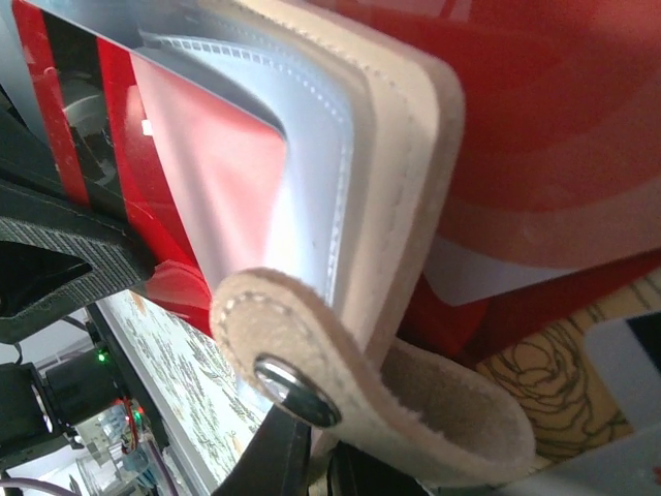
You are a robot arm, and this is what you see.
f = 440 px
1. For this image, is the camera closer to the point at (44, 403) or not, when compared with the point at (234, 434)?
No
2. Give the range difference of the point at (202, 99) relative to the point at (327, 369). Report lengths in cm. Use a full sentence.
Behind the point at (327, 369), at a greater camera distance, sits the point at (202, 99), by 2.1cm.
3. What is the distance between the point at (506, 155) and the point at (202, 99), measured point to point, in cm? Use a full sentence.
The Euclidean distance from the point at (506, 155) to the point at (202, 99) measures 5.2cm.
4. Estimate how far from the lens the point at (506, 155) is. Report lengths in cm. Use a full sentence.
The distance between the lens and the point at (506, 155) is 4.6cm.
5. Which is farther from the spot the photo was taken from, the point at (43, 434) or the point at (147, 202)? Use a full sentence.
Of the point at (43, 434) and the point at (147, 202), the more remote from the camera is the point at (43, 434).
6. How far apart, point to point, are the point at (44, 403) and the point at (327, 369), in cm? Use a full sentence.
The vector from the point at (44, 403) to the point at (327, 369) has a length of 44.6cm.
